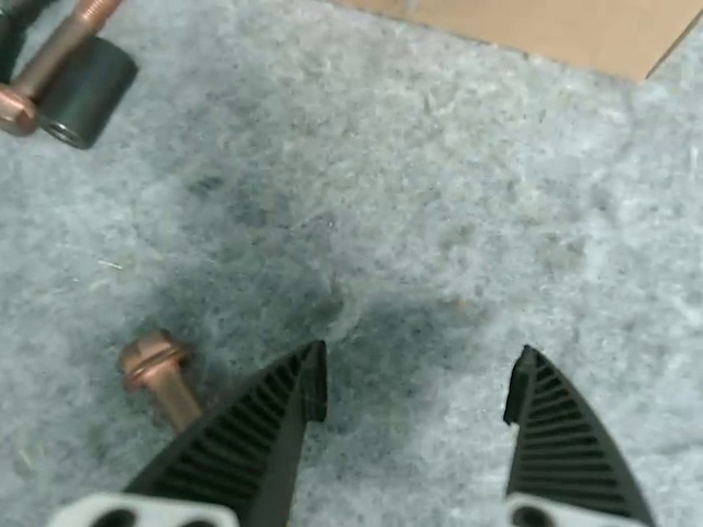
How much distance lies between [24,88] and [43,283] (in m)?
0.065

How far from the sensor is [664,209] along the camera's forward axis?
0.538 ft

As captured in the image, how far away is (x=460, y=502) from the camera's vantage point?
138mm

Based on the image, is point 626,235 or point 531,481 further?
point 626,235

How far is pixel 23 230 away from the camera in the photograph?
0.159 metres

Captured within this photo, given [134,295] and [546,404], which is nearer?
[546,404]

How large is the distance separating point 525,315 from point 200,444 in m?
0.103

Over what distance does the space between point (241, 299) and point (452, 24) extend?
12.3 centimetres

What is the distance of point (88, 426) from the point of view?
14.2 cm

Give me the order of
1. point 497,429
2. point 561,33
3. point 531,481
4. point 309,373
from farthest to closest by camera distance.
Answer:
point 561,33 > point 497,429 > point 309,373 > point 531,481

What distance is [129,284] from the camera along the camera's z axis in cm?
15.4

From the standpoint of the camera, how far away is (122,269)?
0.156 meters

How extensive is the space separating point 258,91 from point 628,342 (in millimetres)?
147

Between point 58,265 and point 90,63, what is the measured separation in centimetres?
6.6

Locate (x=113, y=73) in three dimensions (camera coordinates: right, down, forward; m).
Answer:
(-0.083, -0.063, 0.165)

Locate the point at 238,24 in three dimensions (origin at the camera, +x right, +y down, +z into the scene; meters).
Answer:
(-0.046, -0.088, 0.184)

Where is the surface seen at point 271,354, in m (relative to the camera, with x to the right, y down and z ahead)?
(-0.028, 0.027, 0.149)

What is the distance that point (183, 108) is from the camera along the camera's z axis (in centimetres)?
17.3

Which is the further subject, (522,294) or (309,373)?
(522,294)

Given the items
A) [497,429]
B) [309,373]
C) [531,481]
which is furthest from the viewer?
[497,429]

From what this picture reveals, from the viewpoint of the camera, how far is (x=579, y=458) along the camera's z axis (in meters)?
0.084

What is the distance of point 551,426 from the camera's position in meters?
0.092

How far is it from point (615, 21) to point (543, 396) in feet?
0.415
